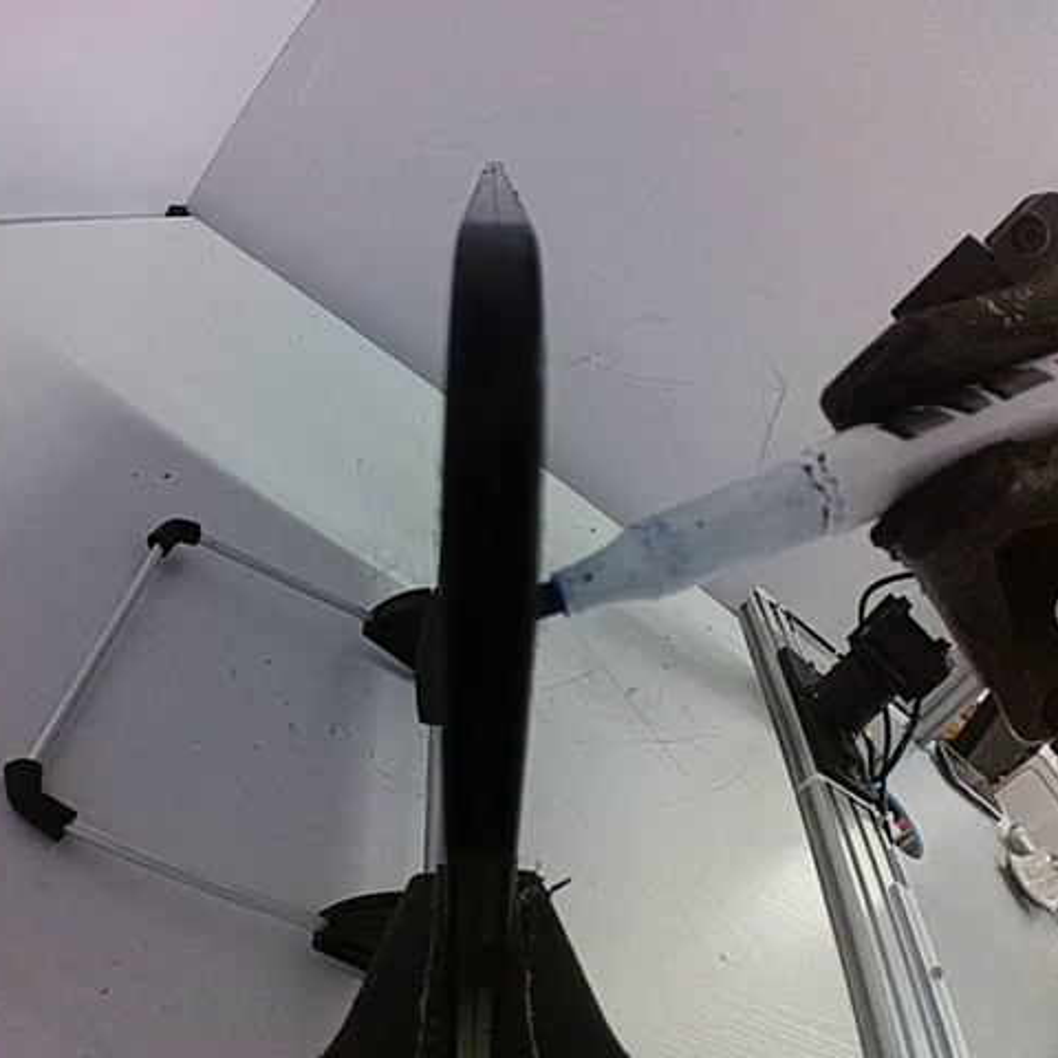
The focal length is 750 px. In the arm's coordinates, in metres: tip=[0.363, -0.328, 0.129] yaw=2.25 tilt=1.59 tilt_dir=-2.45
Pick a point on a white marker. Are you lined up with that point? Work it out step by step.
White marker: pixel (845, 479)
Spot straight below the gripper: (484, 895)
Offset right in the image ≈ -0.001 m
Offset up in the image ≈ 0.003 m
Image right, in the arm's axes = (cos(yaw), sin(yaw)) = (cos(2.25), sin(2.25)) = (-0.628, 0.778)
Image up, in the arm's axes = (-sin(yaw), cos(yaw)) = (-0.778, -0.628)
Move = offset right * image right + offset up * image up = -0.001 * (-0.628, 0.778) + 0.003 * (-0.778, -0.628) = (-0.002, -0.003) m
Target = tip + move = (0.363, -0.328) + (-0.002, -0.003) = (0.361, -0.331) m
Distance to move = sqrt((-0.002)^2 + (-0.003)^2) = 0.004 m
Lined up (within 0.02 m)? 0.004 < 0.02, so yes
